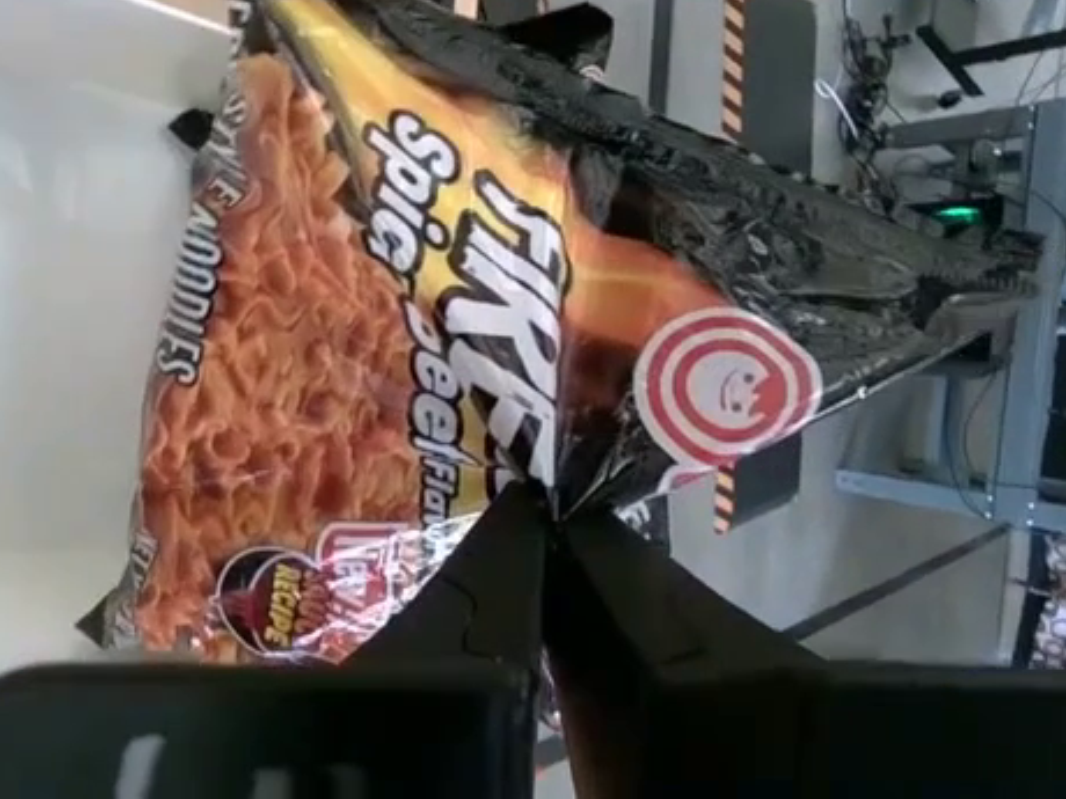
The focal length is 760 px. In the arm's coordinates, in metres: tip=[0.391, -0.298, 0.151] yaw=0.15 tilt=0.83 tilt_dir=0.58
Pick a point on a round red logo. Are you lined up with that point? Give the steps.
Round red logo: pixel (726, 387)
Spot straight below the gripper: (150, 430)
Gap right in the image ≈ 0.007 m
Gap up in the image ≈ 0.018 m
Image right, in the arm's axes = (cos(yaw), sin(yaw)) = (cos(0.15), sin(0.15)) = (0.989, 0.149)
Image up, in the arm's axes = (-sin(yaw), cos(yaw)) = (-0.149, 0.989)
Move = gap right · image right + gap up · image up = 0.007 · (0.989, 0.149) + 0.018 · (-0.149, 0.989) = (0.004, 0.019) m
New position = tip + move = (0.391, -0.298) + (0.004, 0.019) = (0.395, -0.279) m
Length of the move = √(0.004² + 0.019²) = 0.019 m
Lined up (within 0.02 m)? 0.019 < 0.02, so yes
